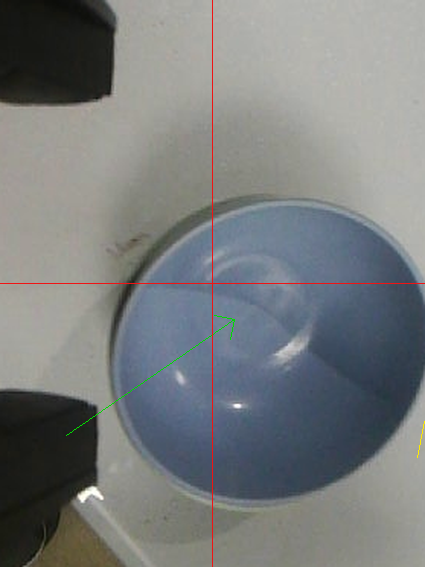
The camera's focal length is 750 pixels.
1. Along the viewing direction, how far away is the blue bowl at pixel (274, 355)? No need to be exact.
0.37 m
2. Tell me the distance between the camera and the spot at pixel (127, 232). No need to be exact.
0.36 m
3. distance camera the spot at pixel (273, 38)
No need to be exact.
0.36 m
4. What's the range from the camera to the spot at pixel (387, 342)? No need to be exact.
0.33 m
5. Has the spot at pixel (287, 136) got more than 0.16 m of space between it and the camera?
yes
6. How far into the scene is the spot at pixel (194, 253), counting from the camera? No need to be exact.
0.33 m
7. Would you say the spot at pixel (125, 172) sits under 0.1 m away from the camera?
no
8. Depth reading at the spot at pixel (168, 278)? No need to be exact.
0.33 m
